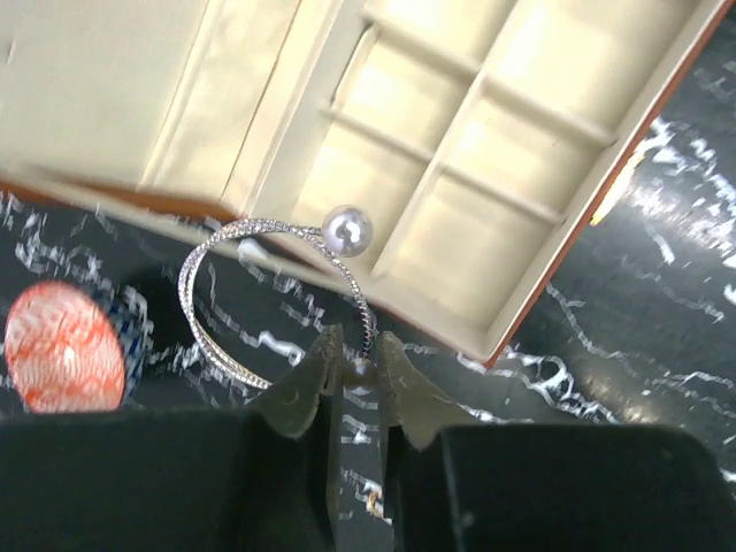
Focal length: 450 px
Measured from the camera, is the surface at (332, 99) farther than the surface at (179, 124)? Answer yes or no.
Yes.

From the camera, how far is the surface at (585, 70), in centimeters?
Relative to the camera, the surface at (585, 70) sits at a depth of 25.8 centimetres.

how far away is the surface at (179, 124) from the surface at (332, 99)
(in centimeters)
The direct distance between the surface at (332, 99) and the surface at (179, 124) works out to 10.0 centimetres.

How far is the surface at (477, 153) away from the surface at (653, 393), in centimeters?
A straight line from the surface at (477, 153) to the surface at (653, 393) would be 18.9 centimetres long.

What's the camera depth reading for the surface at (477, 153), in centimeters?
The camera is separated from the surface at (477, 153) by 28.1 centimetres.

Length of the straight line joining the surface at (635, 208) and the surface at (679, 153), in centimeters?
The straight-line distance between the surface at (635, 208) and the surface at (679, 153) is 3.8 centimetres.

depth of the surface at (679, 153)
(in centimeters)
The surface at (679, 153) appears at a camera distance of 25.7 centimetres.

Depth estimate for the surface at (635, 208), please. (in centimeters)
Judging by eye, the surface at (635, 208) is 26.8 centimetres from the camera.

